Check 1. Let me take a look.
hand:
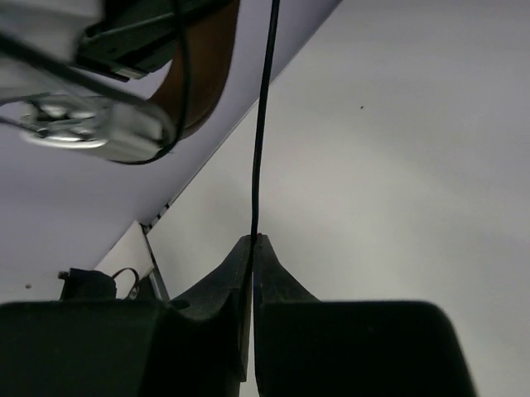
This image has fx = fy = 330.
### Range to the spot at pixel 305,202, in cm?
~43.8 centimetres

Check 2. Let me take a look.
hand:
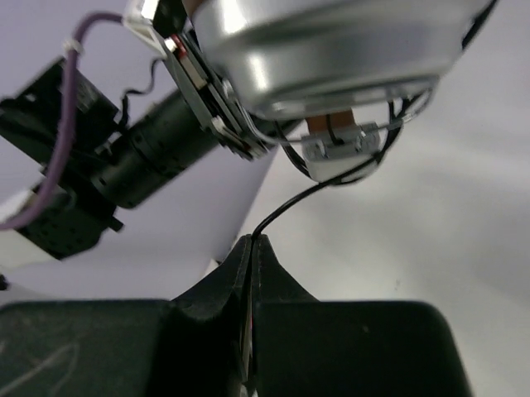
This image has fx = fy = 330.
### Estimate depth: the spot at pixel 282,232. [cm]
~55.1 centimetres

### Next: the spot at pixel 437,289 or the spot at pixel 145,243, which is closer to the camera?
The spot at pixel 437,289

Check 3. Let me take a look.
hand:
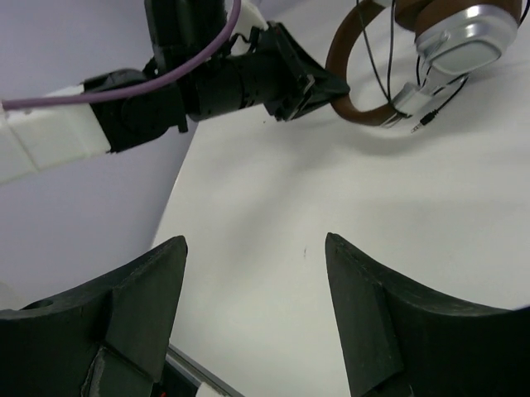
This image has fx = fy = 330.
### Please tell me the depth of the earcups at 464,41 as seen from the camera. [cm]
~25.7 centimetres

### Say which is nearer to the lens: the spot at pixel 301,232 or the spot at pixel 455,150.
The spot at pixel 455,150

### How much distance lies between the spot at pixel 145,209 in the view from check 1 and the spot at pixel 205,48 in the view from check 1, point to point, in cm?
~62.4 centimetres

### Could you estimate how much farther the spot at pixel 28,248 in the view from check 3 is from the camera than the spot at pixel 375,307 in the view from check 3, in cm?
~55.0 centimetres

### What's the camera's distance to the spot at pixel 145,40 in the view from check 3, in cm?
~77.7 centimetres

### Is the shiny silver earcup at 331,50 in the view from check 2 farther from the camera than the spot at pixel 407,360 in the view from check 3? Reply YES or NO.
YES

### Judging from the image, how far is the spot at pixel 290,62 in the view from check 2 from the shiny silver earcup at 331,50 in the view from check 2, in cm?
~1.2 centimetres

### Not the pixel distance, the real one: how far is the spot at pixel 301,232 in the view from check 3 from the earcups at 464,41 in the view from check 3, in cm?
~26.6 centimetres

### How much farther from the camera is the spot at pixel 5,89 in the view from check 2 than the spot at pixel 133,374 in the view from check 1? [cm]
55.4 centimetres

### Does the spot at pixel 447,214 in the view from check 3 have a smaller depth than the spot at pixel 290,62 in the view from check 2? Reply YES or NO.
NO

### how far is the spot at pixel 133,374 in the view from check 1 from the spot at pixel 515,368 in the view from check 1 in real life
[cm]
~29.1 centimetres

